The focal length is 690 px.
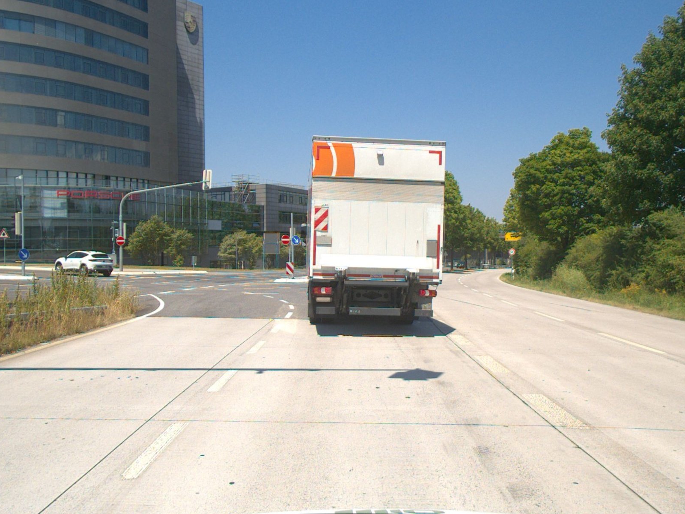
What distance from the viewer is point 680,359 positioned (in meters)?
11.2

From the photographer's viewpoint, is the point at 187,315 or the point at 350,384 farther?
the point at 187,315

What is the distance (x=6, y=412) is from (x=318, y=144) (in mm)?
7390

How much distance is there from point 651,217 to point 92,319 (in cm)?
2610

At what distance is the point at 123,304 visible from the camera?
54.8 feet

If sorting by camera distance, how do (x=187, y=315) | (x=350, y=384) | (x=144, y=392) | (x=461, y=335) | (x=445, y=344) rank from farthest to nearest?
(x=187, y=315), (x=461, y=335), (x=445, y=344), (x=350, y=384), (x=144, y=392)

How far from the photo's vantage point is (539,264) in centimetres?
6245

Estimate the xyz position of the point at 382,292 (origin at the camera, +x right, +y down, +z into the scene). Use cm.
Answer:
(77, 65, 1329)

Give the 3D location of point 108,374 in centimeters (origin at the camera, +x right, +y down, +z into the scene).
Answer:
(-295, 141, 877)

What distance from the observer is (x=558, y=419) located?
6622mm

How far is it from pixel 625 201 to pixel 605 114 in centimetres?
421

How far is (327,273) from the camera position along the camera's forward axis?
12712mm

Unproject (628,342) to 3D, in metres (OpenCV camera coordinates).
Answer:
(5.59, 1.59, 13.45)

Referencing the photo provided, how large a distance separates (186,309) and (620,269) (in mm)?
23358

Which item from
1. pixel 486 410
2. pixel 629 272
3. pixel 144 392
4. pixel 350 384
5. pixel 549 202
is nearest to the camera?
pixel 486 410

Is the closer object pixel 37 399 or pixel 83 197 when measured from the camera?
pixel 37 399

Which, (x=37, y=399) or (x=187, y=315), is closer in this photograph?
(x=37, y=399)

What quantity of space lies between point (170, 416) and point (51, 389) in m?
1.97

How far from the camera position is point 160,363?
32.0 ft

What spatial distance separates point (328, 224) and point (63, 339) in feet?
16.6

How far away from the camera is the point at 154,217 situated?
7767cm

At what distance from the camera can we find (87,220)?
79164 mm

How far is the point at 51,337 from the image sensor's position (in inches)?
479
